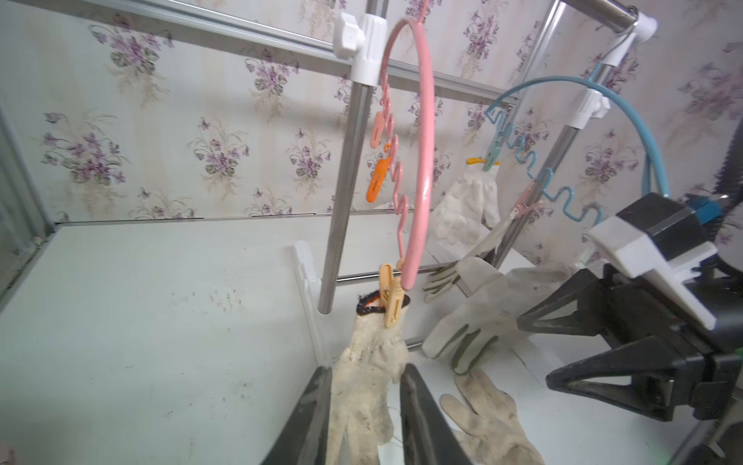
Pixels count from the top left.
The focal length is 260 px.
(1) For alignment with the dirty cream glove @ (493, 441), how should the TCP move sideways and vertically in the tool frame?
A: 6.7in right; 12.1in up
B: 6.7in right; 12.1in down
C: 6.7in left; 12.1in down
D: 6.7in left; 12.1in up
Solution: B: 6.7in right; 12.1in down
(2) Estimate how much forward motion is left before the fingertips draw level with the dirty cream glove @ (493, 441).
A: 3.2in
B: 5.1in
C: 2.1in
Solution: B: 5.1in
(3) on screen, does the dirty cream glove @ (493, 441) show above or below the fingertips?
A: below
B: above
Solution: A: below
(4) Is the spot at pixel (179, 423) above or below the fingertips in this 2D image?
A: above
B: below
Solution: B: below
